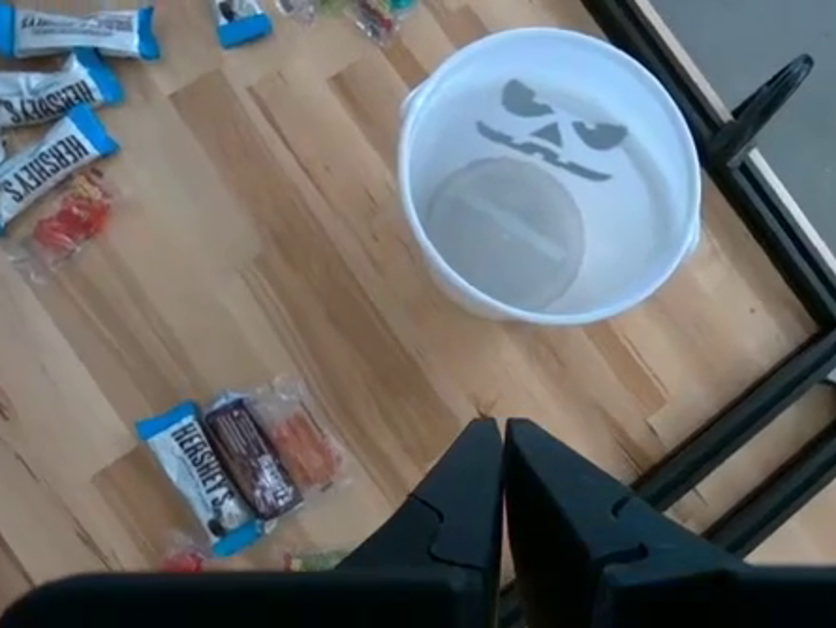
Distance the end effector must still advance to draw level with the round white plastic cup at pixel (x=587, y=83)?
Close to 256 mm.
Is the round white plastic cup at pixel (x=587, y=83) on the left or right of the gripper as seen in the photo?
Looks like right.
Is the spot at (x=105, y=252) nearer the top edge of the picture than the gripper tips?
Yes.
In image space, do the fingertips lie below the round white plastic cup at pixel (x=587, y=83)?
Yes.
